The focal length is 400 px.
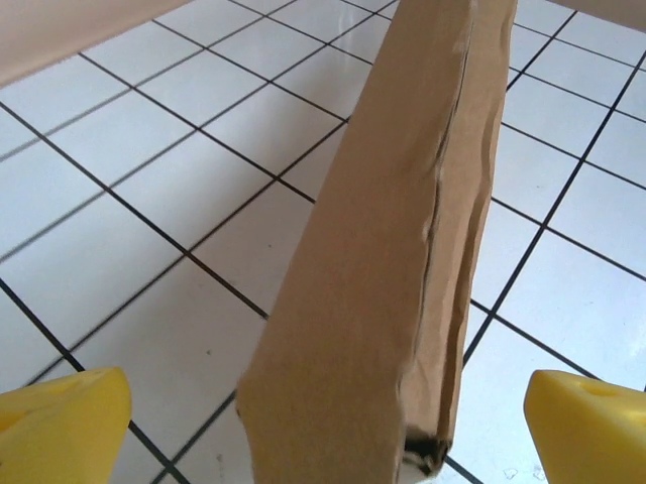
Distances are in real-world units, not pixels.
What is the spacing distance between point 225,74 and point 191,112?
70 millimetres

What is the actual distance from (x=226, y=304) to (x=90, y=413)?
197 millimetres

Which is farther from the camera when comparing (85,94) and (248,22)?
(248,22)

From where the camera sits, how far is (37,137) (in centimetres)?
36.4

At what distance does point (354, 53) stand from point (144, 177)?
0.276 meters

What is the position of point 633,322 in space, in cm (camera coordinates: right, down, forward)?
(21.7, 5.4, 27.4)

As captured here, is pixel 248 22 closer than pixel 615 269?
No

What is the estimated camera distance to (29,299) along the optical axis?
27.2 cm

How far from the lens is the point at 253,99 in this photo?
15.94 inches

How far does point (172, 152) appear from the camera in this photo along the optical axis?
357 mm

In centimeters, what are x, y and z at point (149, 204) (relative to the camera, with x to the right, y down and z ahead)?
(-13.9, -3.3, 32.3)

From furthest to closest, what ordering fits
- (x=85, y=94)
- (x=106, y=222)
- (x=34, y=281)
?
(x=85, y=94), (x=106, y=222), (x=34, y=281)

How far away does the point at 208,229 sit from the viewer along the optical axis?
1.019 feet

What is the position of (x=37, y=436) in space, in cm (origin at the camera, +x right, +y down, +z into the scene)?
(-4.6, 3.1, 6.4)

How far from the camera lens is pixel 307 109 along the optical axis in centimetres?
39.8

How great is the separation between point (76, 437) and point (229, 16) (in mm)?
538

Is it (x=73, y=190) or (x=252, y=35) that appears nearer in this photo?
(x=73, y=190)

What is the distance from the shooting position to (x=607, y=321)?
275 mm

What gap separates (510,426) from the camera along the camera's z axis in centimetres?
23.5

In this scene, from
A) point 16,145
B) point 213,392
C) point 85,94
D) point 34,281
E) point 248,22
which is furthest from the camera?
point 248,22

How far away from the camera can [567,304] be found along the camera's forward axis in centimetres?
28.2

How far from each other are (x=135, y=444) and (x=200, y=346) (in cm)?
6.4

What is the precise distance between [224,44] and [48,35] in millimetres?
191
